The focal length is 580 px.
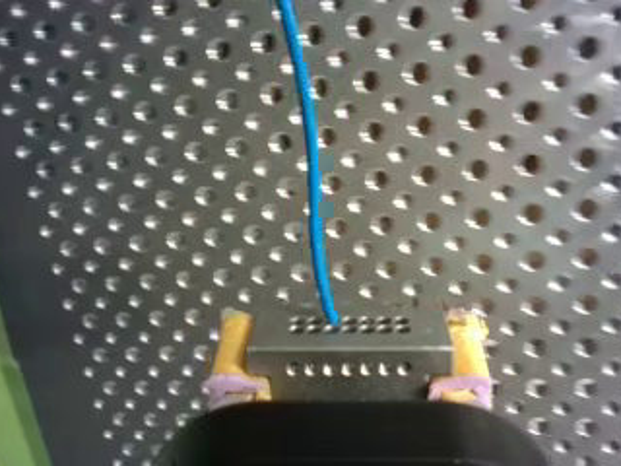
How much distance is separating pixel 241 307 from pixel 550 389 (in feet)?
0.48

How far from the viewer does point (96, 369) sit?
1.052 feet

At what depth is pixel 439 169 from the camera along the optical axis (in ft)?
0.77

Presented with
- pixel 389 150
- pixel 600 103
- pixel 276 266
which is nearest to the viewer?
pixel 600 103

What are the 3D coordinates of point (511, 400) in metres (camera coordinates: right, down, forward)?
(0.090, 0.075, 0.256)

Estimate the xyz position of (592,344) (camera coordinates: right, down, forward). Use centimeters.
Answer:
(11.9, 4.7, 24.0)

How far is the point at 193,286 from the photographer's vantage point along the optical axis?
0.29 m

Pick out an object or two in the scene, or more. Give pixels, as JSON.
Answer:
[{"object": "grey connector", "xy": [350, 352]}, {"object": "blue cable", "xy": [313, 166]}]

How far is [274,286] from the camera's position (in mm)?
273

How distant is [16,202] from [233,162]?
0.12 meters

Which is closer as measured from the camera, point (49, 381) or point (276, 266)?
point (276, 266)

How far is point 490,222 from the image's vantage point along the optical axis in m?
0.24

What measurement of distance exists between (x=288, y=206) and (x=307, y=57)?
0.06 metres

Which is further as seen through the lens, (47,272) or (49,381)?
(49,381)

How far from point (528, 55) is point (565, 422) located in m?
0.16

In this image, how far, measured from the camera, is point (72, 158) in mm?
283

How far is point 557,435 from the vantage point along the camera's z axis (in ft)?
0.84

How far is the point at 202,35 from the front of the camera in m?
0.25
